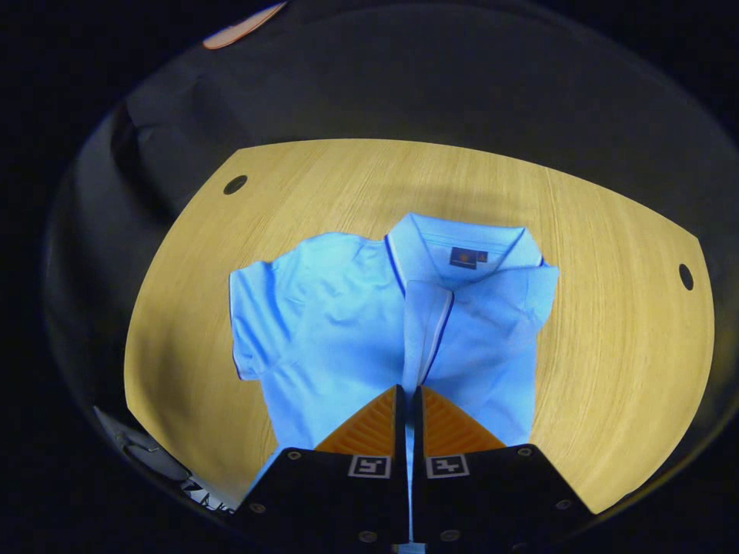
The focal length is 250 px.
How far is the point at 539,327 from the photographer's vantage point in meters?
0.190

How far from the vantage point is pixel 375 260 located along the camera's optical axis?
0.877 ft

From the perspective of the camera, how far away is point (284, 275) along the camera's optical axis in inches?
11.13

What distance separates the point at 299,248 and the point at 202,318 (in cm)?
19.2

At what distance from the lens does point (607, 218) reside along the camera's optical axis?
9.24 inches

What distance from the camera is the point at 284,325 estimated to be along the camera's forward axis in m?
0.255

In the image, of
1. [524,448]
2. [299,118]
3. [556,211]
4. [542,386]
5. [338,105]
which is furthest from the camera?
[299,118]

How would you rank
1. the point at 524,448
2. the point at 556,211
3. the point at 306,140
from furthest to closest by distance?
the point at 306,140, the point at 556,211, the point at 524,448

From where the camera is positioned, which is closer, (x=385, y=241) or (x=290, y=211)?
(x=385, y=241)

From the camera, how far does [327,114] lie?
1.085ft

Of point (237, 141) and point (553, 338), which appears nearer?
point (553, 338)

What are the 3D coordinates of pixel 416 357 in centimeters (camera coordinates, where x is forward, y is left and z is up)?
(15.9, -3.1, -6.3)

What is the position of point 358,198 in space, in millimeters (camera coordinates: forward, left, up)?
(326, 18, 123)

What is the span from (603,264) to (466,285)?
20.7 cm

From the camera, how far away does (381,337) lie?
230 millimetres

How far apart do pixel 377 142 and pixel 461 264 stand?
301mm

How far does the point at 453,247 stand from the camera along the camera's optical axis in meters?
0.260

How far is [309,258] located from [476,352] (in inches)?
8.26

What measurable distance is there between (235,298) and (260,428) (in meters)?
0.178

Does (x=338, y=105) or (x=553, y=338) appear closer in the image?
(x=553, y=338)

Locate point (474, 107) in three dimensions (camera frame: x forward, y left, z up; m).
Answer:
(0.236, -0.129, 0.265)

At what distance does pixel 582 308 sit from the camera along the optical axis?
0.197 metres

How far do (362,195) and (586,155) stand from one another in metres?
0.352
